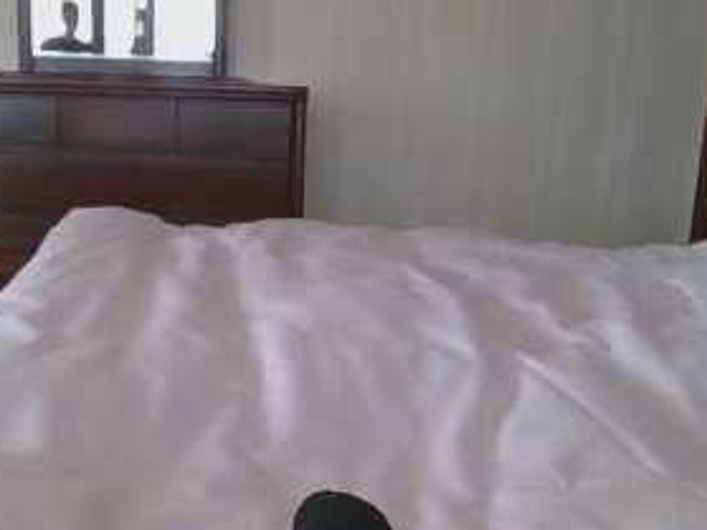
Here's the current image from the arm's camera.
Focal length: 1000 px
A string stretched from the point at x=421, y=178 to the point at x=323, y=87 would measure 0.49 m.
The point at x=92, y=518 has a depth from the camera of 0.46 m.
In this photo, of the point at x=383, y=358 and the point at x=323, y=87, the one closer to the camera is the point at x=383, y=358.
